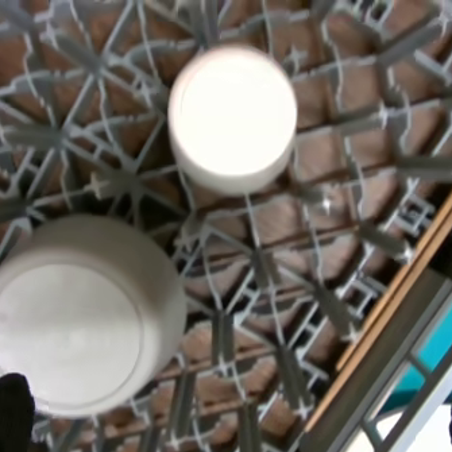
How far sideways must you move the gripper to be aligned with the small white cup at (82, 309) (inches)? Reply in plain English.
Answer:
The sideways correction needed to align the end effector with the small white cup at (82, 309) is 3.2in left.
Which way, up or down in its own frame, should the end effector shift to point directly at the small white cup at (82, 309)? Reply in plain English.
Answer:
In the gripper frame, pointing straight at the small white cup at (82, 309) requires the gripper to move down.
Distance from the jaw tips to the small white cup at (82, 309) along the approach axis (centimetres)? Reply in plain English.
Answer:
The forward offset of the small white cup at (82, 309) from the gripper's fingertips along the approach axis is 11.7cm.
